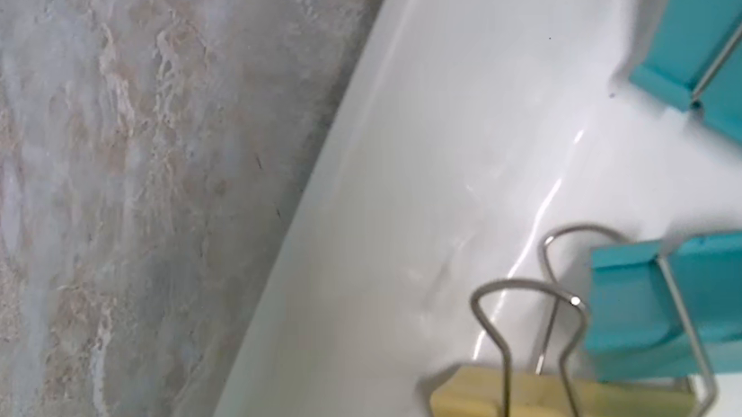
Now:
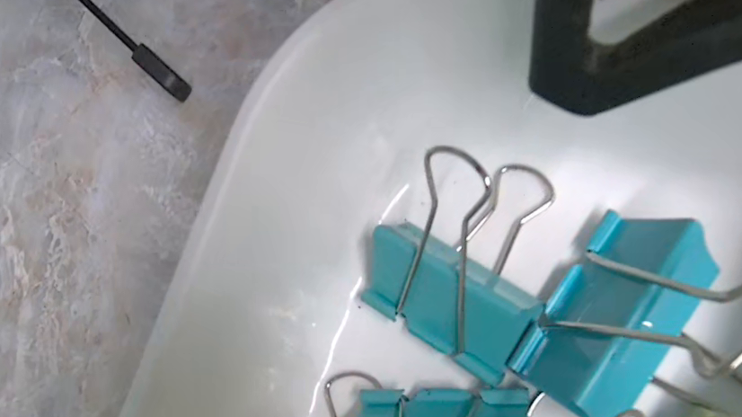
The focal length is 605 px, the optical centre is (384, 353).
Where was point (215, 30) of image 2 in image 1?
out of view
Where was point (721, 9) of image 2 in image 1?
moved
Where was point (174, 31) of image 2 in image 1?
out of view
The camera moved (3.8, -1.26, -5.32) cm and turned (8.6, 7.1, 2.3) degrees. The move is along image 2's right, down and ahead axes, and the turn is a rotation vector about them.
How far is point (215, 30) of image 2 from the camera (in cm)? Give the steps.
Same point in image 1: out of view, so can't triangulate
Estimated depth ≈ 25.0 cm
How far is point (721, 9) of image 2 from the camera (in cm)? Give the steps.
Same point in image 1: it moved, so can't triangulate
Estimated depth ≈ 9.3 cm
